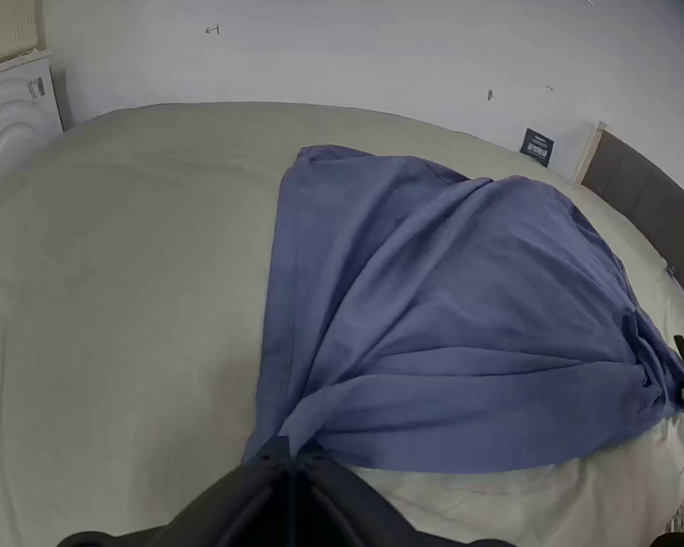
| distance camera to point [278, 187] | 31 cm |
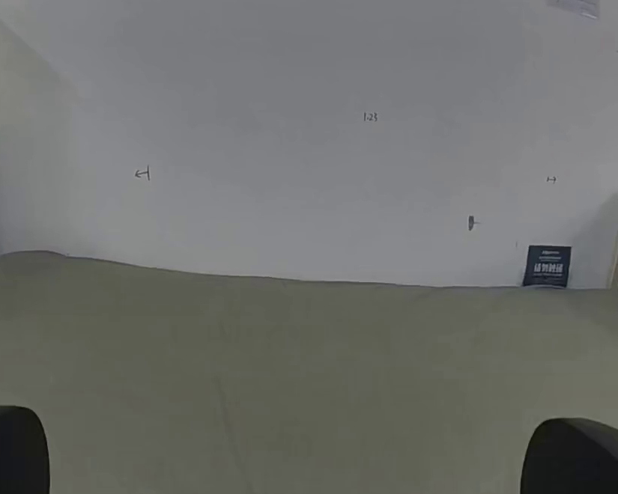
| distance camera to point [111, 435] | 49 cm |
